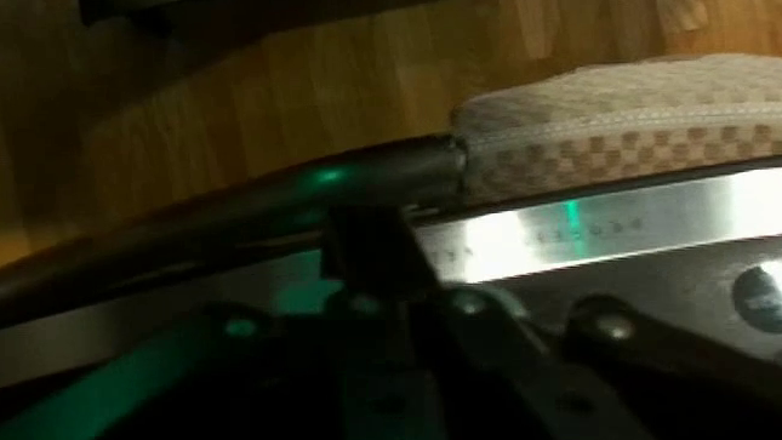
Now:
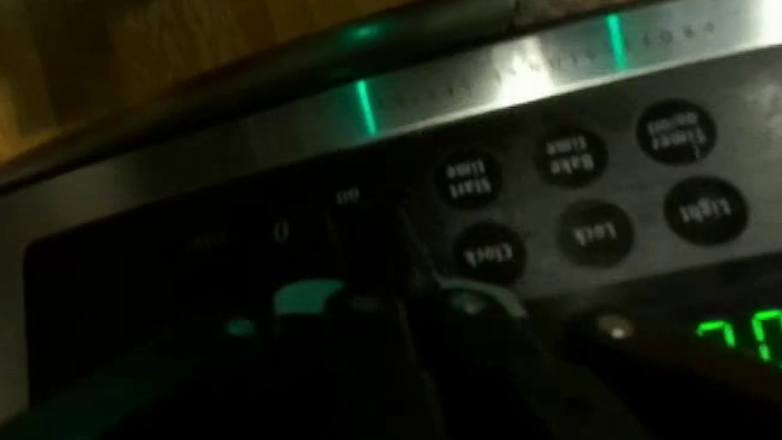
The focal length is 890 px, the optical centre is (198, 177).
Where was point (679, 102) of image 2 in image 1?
[609, 297]
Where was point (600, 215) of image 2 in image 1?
hidden
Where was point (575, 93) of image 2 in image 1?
[510, 282]
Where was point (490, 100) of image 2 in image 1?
hidden
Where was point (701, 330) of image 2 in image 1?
out of view
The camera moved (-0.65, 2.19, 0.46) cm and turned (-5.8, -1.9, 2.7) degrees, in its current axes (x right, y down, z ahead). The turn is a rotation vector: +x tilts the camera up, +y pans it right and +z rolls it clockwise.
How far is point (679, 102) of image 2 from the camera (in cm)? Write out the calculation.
Match in image 1: (609, 297)
Lens distortion: small
Corrected for the turn = (609, 297) rotated by (5.8, 1.9, -2.7) degrees = (645, 187)
Disparity in y = 187 − 102 = 85 px
Pixels from centre = 187 − 177 = 10 px
Depth = (focal length × move down − pixels from centre × move ahead) / disparity = (890 × 2.19 − 10 × 0.46) / 85 = (1949.1 − 4.6) / 85 = 1944.5 / 85 = 22.9 cm
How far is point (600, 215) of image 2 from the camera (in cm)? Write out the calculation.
Match in image 1: hidden, so can't triangulate
Estimated depth ≈ 22.1 cm
